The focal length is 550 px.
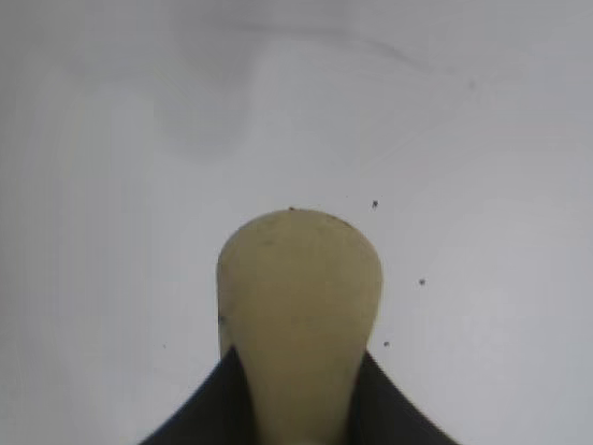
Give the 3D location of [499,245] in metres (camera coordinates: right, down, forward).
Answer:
(0.092, 0.011, 0.253)

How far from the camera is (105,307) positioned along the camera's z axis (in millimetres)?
268

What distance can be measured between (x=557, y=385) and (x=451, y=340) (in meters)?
0.056

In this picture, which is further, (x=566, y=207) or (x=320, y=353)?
(x=566, y=207)

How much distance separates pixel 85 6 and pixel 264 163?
0.324 feet

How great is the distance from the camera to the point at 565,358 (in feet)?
0.873

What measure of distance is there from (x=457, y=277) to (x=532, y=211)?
0.146 ft

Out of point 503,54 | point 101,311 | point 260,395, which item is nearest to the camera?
point 260,395

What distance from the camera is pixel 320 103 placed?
238mm

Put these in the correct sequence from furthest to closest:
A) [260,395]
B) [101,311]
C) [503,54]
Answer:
[101,311], [503,54], [260,395]

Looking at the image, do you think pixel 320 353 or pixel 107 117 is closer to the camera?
pixel 320 353

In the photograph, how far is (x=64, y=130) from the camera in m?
0.246

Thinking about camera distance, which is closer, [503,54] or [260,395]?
[260,395]

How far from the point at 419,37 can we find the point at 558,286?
13.0 cm

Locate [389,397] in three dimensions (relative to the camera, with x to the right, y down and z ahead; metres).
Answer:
(0.015, 0.028, 0.088)

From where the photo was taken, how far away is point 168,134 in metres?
0.244

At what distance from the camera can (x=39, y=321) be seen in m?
0.271

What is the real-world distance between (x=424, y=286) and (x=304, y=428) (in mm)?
174

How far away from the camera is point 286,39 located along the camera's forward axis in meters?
0.232

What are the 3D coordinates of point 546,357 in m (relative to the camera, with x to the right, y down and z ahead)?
(0.119, 0.064, 0.266)

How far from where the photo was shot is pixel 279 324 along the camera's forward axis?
0.326ft

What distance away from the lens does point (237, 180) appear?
9.78 inches

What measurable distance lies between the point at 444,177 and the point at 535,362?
0.336 feet
